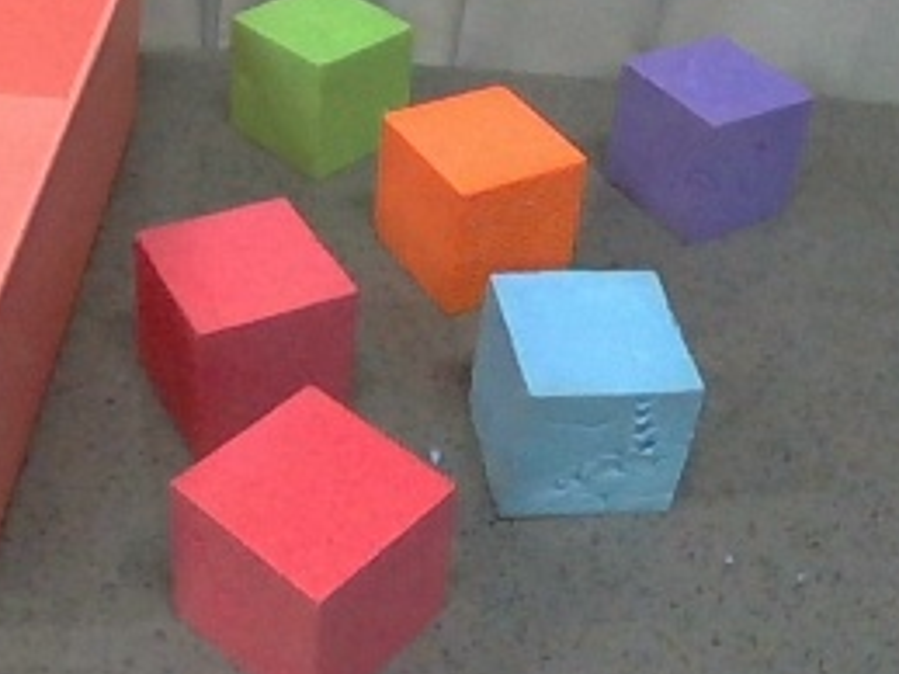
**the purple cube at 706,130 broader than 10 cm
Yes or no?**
no

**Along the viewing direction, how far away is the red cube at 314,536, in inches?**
approximately 14.8 in

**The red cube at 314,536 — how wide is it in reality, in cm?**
approximately 7.9 cm

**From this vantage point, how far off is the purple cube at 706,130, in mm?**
approximately 571 mm

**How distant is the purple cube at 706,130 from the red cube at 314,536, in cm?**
approximately 27.9 cm

